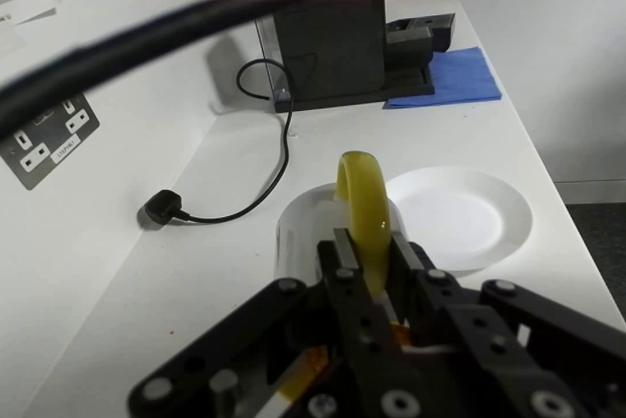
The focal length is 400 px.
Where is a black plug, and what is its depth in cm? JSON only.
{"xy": [162, 206], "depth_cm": 58.0}
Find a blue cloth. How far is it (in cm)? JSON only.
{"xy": [461, 74], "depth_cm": 78.3}
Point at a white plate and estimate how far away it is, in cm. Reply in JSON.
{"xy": [466, 213], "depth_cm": 49.7}
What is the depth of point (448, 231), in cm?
48.0
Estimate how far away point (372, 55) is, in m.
0.729
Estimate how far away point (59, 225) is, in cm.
46.6
